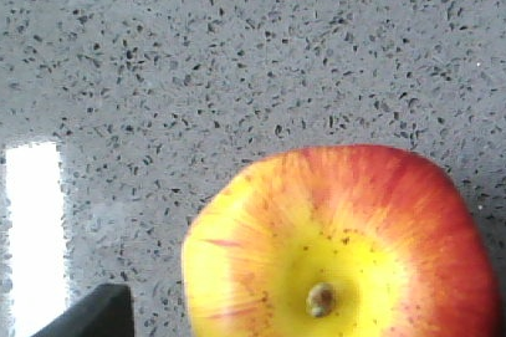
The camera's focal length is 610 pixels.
You point straight at the apple after moving 2 mm right and 7 mm up.
The estimated depth of the apple from the camera is 122 mm.
